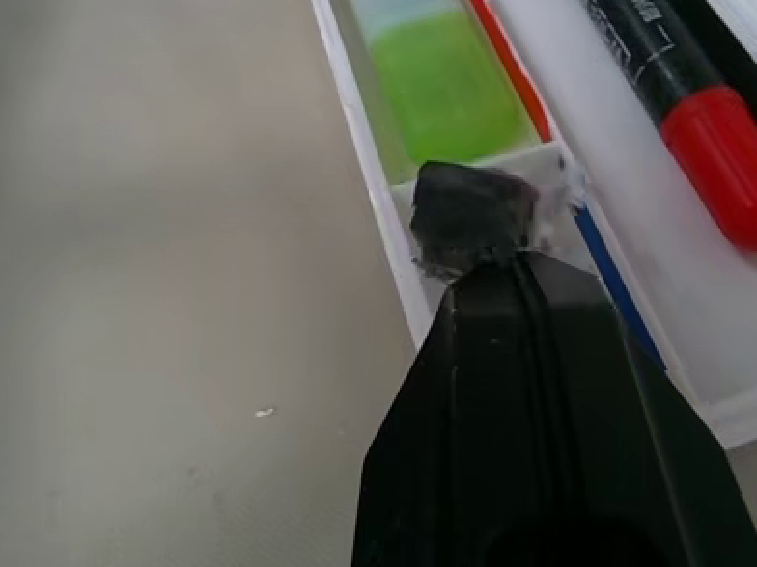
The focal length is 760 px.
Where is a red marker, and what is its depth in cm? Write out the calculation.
Pixel: (742, 182)
Endpoints: (630, 80), (693, 40)
Size in pixels = sqrt((693 - 630)**2 + (80 - 40)**2) = 75 px
True size ~ 1.5 cm
Depth = focal length * true size / size in pixels = 760 * 1.5 / 75 = 15.2 cm
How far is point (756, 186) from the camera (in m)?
0.138
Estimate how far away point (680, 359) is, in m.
0.133
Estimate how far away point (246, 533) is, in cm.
12.4
